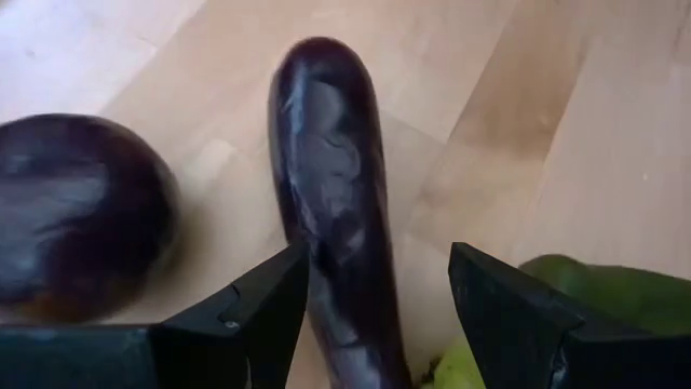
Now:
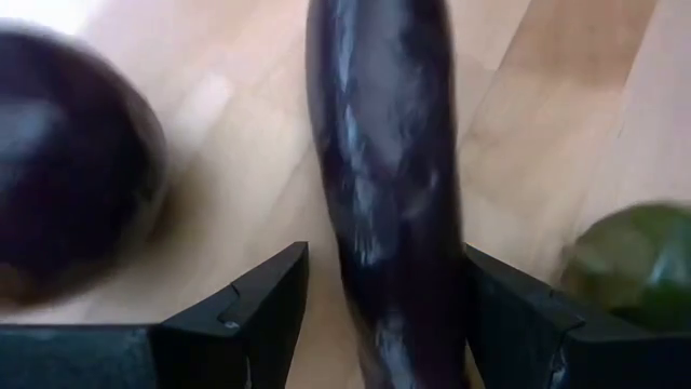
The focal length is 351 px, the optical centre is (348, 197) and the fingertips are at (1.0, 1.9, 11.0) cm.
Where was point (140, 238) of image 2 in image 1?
[158, 273]
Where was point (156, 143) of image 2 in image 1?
[174, 197]
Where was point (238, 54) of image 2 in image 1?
[236, 123]
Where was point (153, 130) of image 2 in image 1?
[173, 187]
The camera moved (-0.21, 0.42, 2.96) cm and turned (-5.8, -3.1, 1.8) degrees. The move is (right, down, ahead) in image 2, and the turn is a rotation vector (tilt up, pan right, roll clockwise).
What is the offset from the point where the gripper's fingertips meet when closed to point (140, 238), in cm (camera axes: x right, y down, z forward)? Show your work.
Same point in image 1: (158, 273)
Lens distortion: small
With the camera's turn undone = (158, 273) rotated by (5.8, 3.1, -1.8) degrees = (187, 240)
Shift in x = 187 − 140 = 47 px
Pixels from centre = 187 − 348 = -161 px
Depth = (focal length × move right − pixels from centre × move ahead) / shift = (351 × (-0.21) − (-161) × 2.96) / 47 = (-73.71 − (-476.56)) / 47 = 402.85 / 47 = 8.6 cm
Right of the camera = (x − centre x) × depth / focal length = (140 − 348) × 8.6 / 351 = -5.1 cm
Down from the camera = (y − centre y) × depth / focal length = (238 − 197) × 8.6 / 351 = 1.0 cm
From the fingertips = (right, down, depth) − fingertips = (-5.1, 1.0, 8.6) − (1.0, 1.9, 11.0) = (-6.1, -0.9, -2.4) cm
If I closed now, would that point be between the fingertips? no
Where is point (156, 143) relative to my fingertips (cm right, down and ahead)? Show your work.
Same point in image 1: (174, 197)
Lens distortion: small
With the camera's turn undone = (174, 197) rotated by (5.8, 3.1, -1.8) degrees = (196, 167)
Shift in x = 196 − 156 = 40 px
Pixels from centre = 196 − 348 = -152 px
Depth = (focal length × move right − pixels from centre × move ahead) / shift = (351 × (-0.21) − (-152) × 2.96) / 40 = (-73.71 − (-449.92)) / 40 = 376.21 / 40 = 9.4 cm
Right of the camera = (x − centre x) × depth / focal length = (156 − 348) × 9.4 / 351 = -5.1 cm
Down from the camera = (y − centre y) × depth / focal length = (143 − 197) × 9.4 / 351 = -1.4 cm
From the fingertips = (right, down, depth) − fingertips = (-5.1, -1.4, 9.4) − (1.0, 1.9, 11.0) = (-6.1, -3.3, -1.6) cm
If I closed now, would that point be between the fingertips? no
